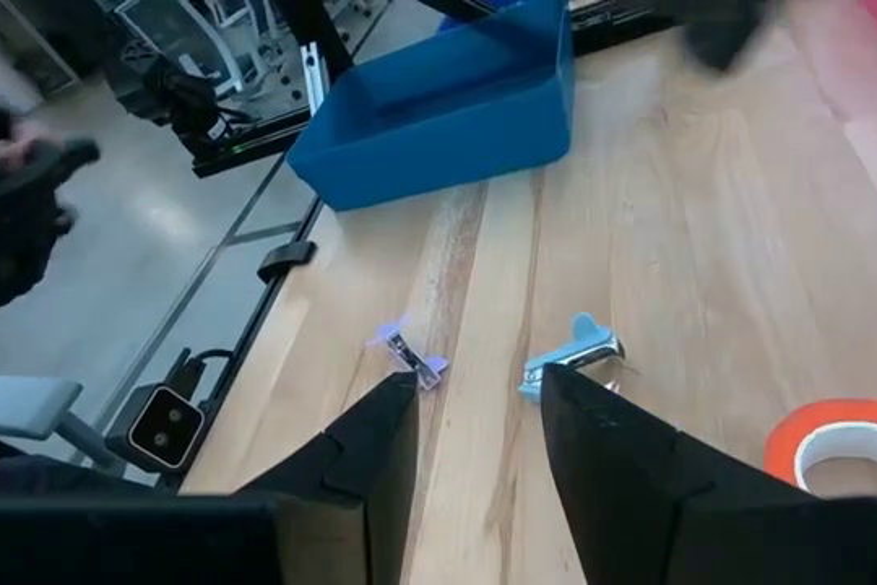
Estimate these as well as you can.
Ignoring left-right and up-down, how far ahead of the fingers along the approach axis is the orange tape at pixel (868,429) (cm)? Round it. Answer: 6 centimeters ahead.
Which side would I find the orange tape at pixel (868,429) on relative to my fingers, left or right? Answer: Right!
